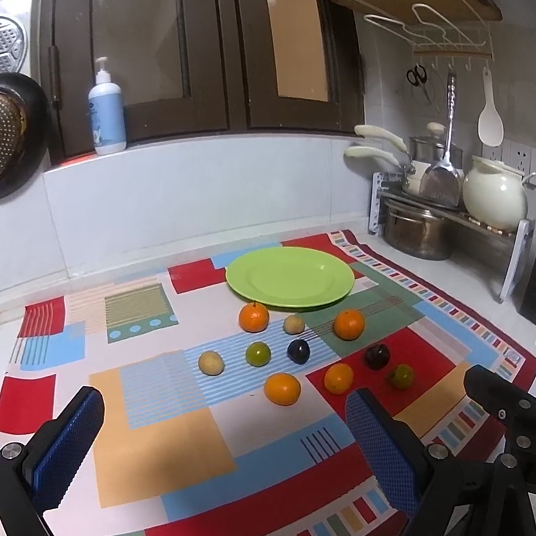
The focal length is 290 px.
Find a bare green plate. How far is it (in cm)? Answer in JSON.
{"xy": [290, 278], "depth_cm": 49.8}
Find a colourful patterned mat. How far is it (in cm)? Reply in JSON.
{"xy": [157, 440], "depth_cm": 25.4}
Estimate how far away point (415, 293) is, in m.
0.435
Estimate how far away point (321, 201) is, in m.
0.617
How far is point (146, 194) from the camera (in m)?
0.479
